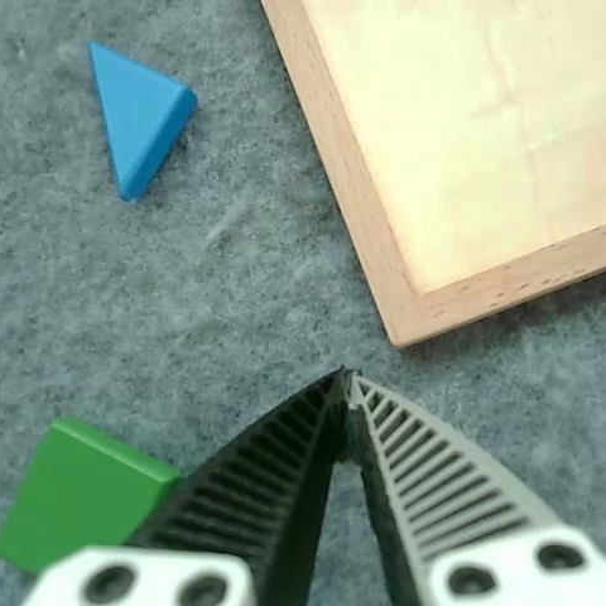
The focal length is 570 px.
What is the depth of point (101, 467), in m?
0.133
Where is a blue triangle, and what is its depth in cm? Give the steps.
Position in the image: (135, 112)
Endpoints: (105, 122), (196, 104)
Span in the image = √((196 − 105)² + (122 − 104)²) = 93 px
Real span ≈ 2.4 cm
Depth = focal length × real span ÷ span in the image = 570 × 2.4 ÷ 93 = 14.7 cm
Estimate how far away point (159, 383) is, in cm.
14.7
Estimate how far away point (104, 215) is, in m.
0.156
